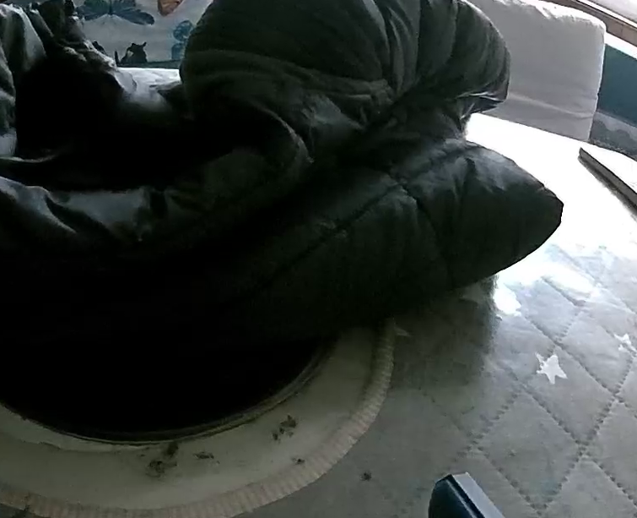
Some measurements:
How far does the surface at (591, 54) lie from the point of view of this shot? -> 145.9 cm
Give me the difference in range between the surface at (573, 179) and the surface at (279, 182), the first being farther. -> 32.5 cm
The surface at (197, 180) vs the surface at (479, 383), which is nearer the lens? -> The surface at (197, 180)
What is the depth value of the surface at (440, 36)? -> 28.0 cm
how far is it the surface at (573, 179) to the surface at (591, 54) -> 128.8 cm
